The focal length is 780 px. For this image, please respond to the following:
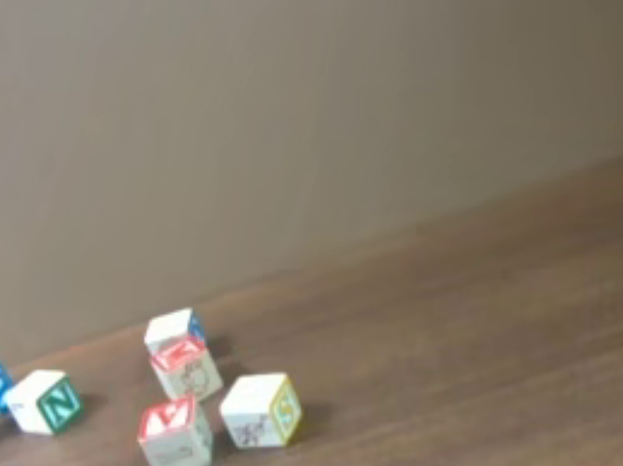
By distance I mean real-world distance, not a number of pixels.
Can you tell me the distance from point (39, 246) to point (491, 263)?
0.342m

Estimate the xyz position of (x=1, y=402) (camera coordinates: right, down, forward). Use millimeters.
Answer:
(-213, 118, 571)

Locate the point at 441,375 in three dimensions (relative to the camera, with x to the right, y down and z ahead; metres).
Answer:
(0.076, 0.083, 0.447)

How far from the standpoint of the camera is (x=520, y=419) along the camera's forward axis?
1.282ft

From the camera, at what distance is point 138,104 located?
59.0 cm

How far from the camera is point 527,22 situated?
59.4 centimetres

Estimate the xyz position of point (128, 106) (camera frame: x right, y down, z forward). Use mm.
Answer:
(-131, -92, 590)

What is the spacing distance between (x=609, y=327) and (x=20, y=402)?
14.80 inches

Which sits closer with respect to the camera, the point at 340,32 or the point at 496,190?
the point at 340,32

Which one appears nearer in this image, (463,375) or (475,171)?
(463,375)

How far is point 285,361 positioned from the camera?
0.519 metres

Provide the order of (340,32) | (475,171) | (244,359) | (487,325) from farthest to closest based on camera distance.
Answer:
(475,171)
(340,32)
(244,359)
(487,325)

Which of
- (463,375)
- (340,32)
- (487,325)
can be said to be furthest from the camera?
(340,32)

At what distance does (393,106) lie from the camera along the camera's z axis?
1.997 feet

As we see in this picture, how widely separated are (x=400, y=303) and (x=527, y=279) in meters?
0.089

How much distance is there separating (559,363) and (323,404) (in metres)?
0.139

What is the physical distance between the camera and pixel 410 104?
0.610 meters

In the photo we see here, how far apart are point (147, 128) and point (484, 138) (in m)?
0.262

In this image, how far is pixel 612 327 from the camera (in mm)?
432

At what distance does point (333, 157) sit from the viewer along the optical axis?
61.9 centimetres

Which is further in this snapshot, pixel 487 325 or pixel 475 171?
pixel 475 171

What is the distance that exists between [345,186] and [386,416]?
0.243 meters

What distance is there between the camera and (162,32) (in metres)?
0.573
